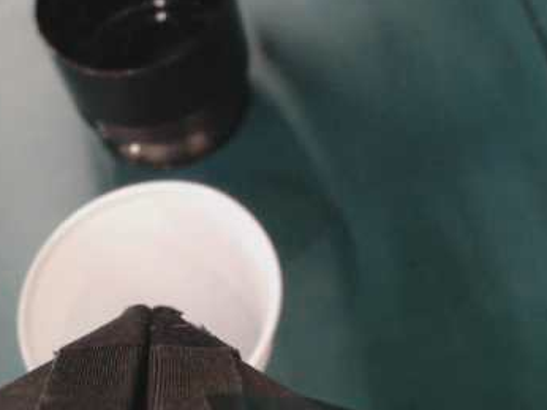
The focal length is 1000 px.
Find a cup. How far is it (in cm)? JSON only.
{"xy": [135, 10], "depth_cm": 39.4}
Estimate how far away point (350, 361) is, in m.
0.336
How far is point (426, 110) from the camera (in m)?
0.373
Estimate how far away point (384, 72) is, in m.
0.384
